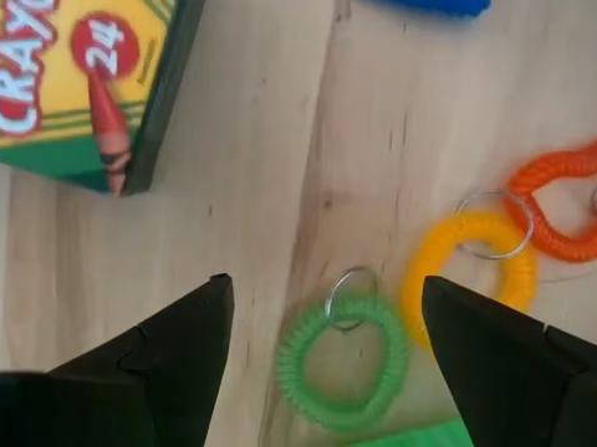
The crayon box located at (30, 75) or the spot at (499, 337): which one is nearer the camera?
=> the spot at (499, 337)
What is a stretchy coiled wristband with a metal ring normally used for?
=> It is normally used to carry keys on the wrist.
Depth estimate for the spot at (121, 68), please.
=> 96 millimeters
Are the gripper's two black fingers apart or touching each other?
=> Apart.
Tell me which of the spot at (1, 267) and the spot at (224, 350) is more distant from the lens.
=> the spot at (1, 267)
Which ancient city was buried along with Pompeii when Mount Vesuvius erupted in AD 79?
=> Herculaneum was also buried by the eruption of Mount Vesuvius in AD 79.
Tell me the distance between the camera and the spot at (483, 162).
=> 141 millimeters
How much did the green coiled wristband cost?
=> Can't tell from the photo.
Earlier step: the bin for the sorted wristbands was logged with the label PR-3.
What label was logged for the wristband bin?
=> PR-3.
